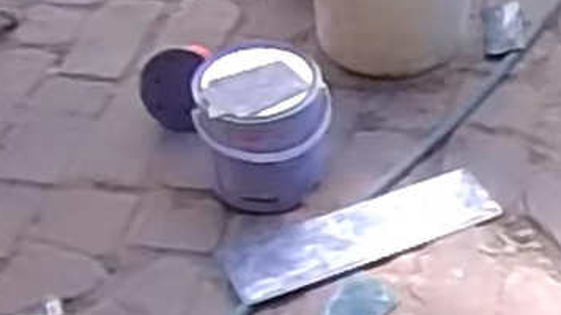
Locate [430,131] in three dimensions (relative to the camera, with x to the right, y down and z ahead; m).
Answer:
(0.203, -0.035, 1.469)

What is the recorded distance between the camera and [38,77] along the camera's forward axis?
1.657m

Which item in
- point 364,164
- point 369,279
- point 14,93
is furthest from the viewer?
point 14,93

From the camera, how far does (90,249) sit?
54.50 inches

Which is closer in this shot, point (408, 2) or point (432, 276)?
point (432, 276)

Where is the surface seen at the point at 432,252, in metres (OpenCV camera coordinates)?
(0.186, 0.116, 1.327)

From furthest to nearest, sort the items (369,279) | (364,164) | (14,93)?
(14,93) > (364,164) > (369,279)

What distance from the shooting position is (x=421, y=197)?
1381 mm

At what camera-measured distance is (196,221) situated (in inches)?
54.99

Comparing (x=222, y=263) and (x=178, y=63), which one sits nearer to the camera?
(x=222, y=263)

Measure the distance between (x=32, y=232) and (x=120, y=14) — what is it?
0.513 m

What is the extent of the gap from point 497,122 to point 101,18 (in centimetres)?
69.0

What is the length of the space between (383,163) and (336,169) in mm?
65

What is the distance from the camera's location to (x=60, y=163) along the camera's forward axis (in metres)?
1.527

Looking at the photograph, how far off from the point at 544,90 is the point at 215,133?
49.8 centimetres

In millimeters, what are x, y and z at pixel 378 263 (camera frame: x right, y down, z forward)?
(119, 128, 1311)

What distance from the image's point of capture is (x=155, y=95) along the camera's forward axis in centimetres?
151.1

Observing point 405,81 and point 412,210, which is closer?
point 412,210

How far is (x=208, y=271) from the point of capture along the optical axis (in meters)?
1.324

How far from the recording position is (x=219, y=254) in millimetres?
1340

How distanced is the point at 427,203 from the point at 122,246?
390mm

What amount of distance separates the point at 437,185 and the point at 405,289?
0.171m

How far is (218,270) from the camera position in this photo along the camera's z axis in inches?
52.26
